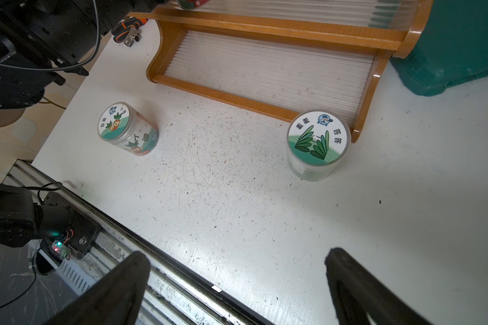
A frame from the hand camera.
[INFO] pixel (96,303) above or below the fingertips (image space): below
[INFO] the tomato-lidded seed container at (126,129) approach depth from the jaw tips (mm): 283
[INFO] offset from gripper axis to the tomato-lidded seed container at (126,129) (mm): 215 to the left, then 28 down
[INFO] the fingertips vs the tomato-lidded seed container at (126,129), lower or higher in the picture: lower
